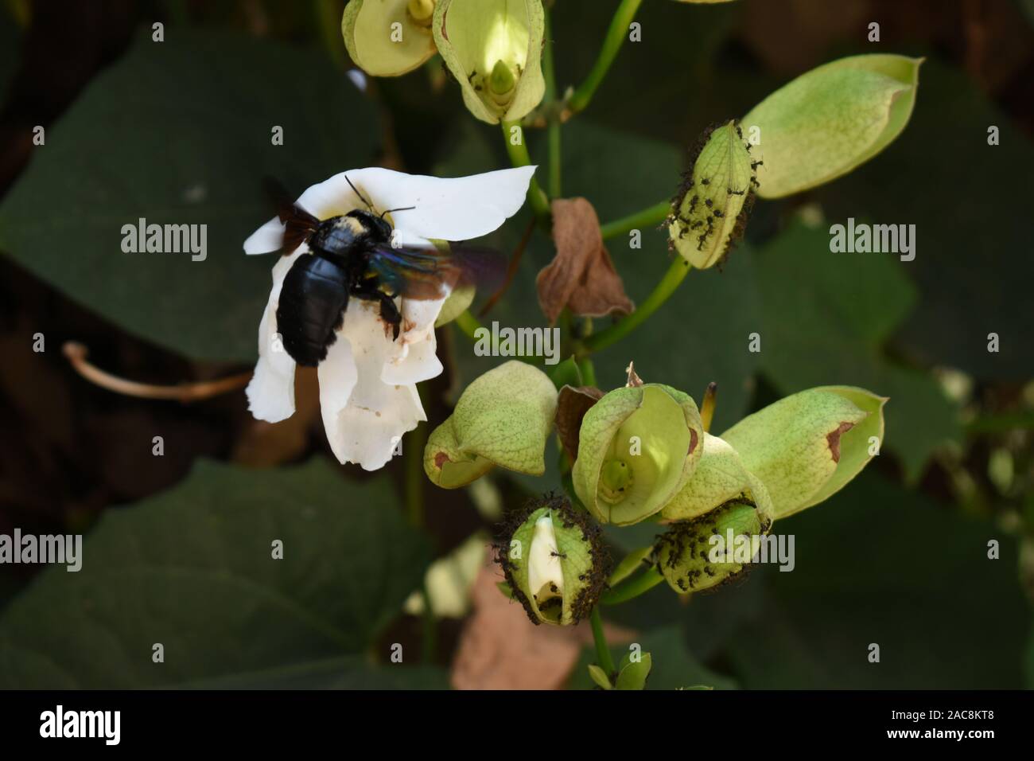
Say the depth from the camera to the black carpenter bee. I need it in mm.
292 millimeters
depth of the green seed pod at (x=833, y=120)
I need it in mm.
308 millimeters
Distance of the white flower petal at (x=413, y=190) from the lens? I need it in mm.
288 millimeters
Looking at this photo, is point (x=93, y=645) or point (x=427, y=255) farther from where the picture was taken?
Point (x=93, y=645)
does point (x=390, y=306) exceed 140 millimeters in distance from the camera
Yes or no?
Yes
